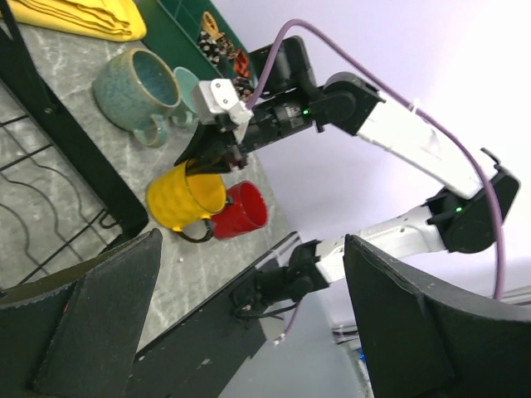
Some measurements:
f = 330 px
sideways alignment to the red cup at (244, 215) ... left by 0.030 meters
forward reach from the gripper tips to the red cup at (244, 215) ... 0.241 meters
finger-to-yellow cup at (181, 199) gap ... 0.314 meters
